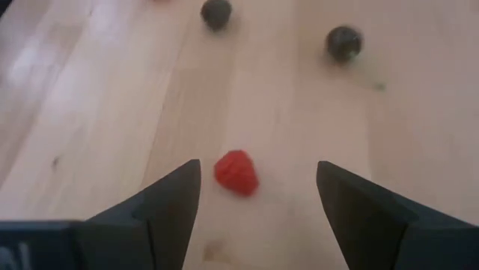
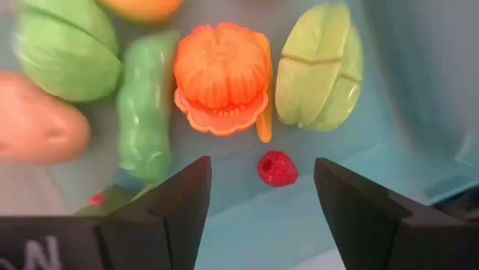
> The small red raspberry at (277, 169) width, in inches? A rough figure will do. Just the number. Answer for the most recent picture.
1
